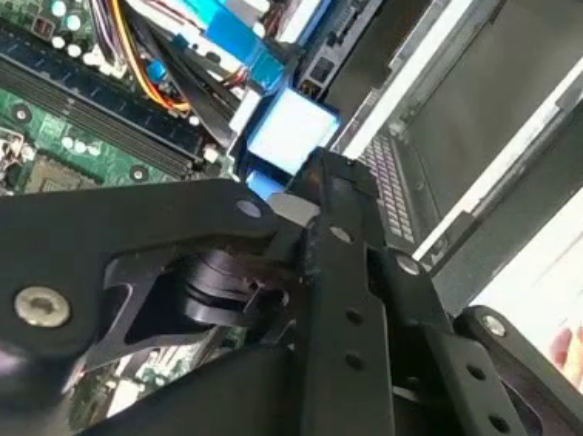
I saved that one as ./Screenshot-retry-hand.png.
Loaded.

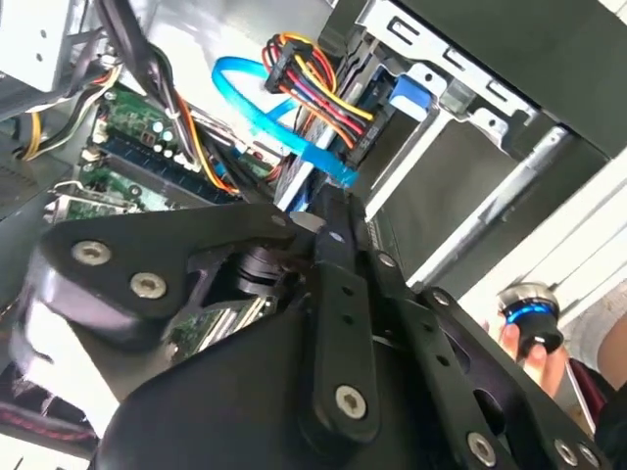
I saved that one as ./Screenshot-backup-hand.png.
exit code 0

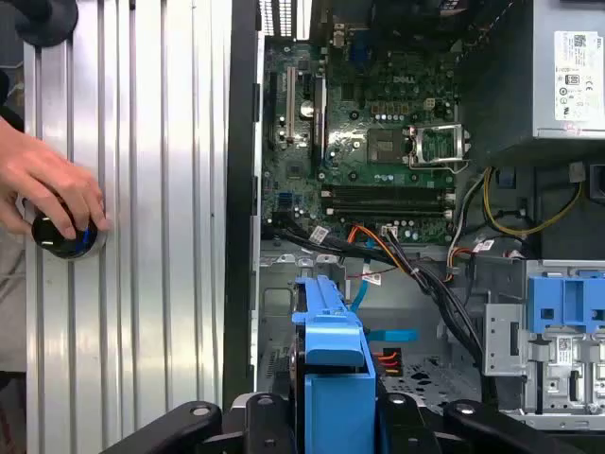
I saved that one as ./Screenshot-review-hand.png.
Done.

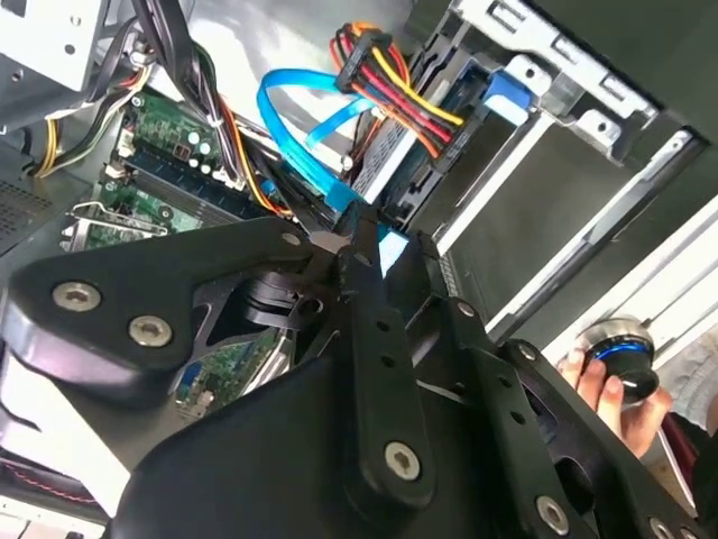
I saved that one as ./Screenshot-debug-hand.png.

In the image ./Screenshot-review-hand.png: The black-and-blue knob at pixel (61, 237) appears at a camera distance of 420 mm.
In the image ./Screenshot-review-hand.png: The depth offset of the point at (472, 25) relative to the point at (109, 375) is -80 mm.
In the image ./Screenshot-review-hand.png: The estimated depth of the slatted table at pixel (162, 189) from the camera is 475 mm.
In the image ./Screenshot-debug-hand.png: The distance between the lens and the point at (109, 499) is 61 mm.
